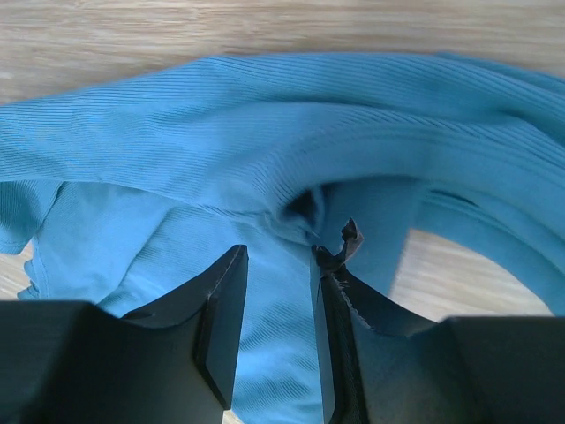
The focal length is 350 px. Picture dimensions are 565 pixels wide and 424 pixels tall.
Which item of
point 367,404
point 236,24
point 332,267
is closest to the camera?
point 367,404

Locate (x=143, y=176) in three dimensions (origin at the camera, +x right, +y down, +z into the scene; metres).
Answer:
(-0.078, -0.020, 0.192)

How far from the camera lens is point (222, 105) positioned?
16.2 centimetres

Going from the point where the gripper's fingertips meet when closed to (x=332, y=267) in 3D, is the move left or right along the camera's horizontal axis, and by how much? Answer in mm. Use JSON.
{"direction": "right", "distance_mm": 19}

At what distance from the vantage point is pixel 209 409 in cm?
8.2

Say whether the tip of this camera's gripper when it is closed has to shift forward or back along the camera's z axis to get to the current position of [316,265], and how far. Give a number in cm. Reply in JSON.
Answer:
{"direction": "back", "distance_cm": 2.0}

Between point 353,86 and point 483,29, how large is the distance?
0.050 meters

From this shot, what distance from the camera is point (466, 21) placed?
12.7 cm

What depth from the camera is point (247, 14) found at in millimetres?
162

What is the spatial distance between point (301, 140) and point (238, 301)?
0.216 ft

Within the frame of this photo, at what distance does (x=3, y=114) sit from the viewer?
0.188 meters

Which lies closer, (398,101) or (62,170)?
(398,101)

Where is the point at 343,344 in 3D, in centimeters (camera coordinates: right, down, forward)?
(1.2, 2.8, 7.1)

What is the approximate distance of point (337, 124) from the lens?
0.134m

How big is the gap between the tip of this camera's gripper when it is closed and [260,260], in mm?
48

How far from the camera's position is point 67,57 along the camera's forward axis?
22.2 cm

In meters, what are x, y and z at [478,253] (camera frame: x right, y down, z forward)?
(0.085, 0.018, 0.150)

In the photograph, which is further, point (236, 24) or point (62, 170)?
point (62, 170)

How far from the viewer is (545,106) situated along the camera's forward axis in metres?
0.119

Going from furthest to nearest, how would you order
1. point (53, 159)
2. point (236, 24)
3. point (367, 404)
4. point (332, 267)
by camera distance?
point (53, 159) → point (236, 24) → point (332, 267) → point (367, 404)

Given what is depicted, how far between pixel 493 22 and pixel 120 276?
25.8 centimetres

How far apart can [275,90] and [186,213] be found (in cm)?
9.4

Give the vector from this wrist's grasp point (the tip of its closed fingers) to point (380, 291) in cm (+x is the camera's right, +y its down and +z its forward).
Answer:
(5.1, 2.1, 2.0)

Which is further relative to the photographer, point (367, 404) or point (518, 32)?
point (518, 32)

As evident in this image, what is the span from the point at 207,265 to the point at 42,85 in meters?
0.175

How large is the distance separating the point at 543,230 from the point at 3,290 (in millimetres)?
498

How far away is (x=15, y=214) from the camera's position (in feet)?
0.875
